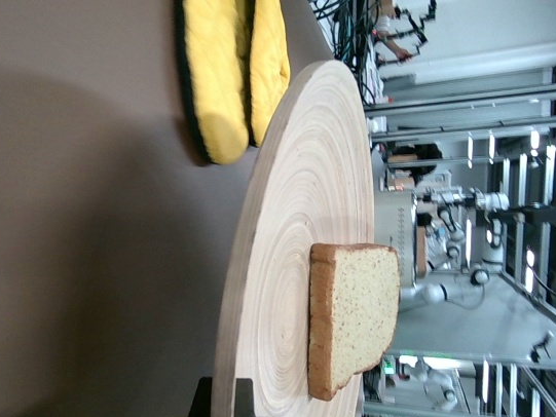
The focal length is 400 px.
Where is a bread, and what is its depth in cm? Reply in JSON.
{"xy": [354, 277], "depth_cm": 31.1}
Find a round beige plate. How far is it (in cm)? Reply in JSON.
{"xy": [310, 190], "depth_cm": 25.9}
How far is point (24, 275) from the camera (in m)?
0.15
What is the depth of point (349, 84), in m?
0.26
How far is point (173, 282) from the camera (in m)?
0.25
